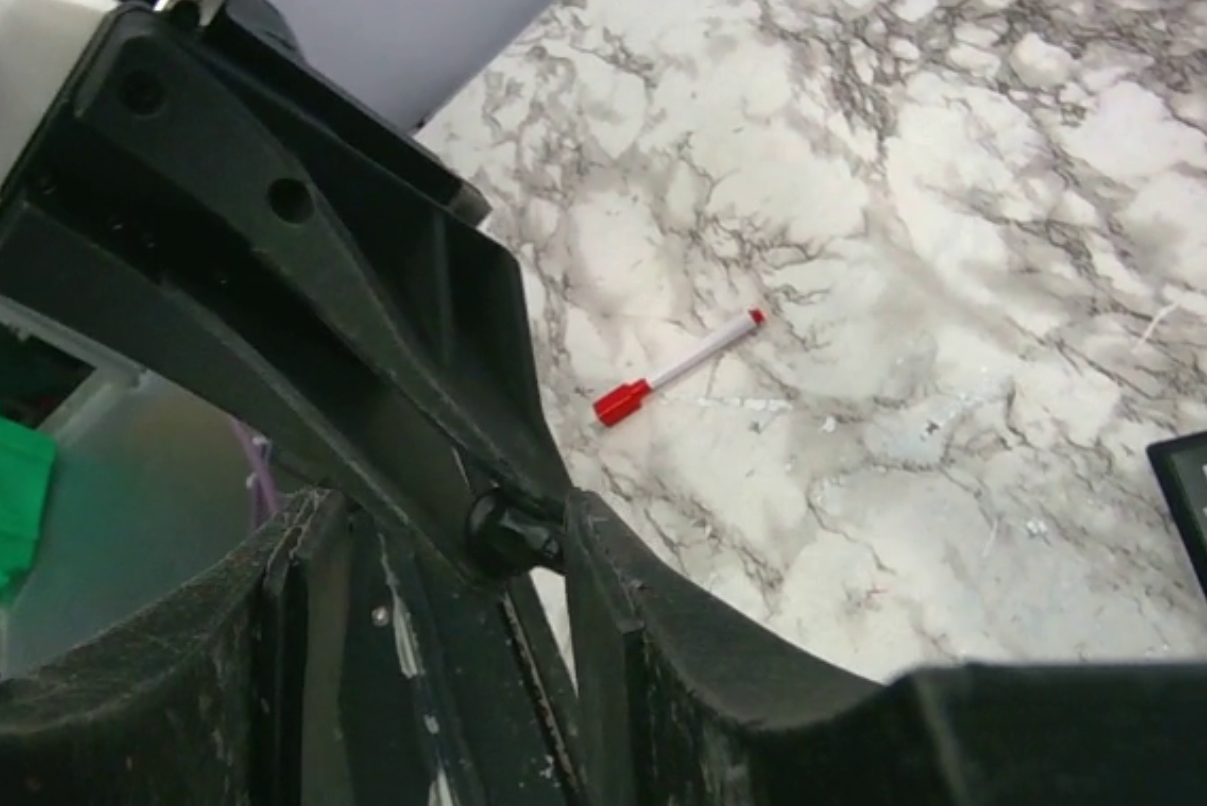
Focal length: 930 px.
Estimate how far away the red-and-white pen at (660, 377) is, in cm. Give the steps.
Physical size ≈ 10.5 cm
Edge pixels: (598, 417), (763, 313)
Size in the image = sqrt((763 - 598)^2 + (417 - 313)^2) = 195 px
Depth = focal length * physical size / size in the image = 930 * 10.5 / 195 = 50.1 cm
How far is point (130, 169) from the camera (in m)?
0.18
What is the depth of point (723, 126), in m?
0.58
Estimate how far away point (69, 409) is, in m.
1.00
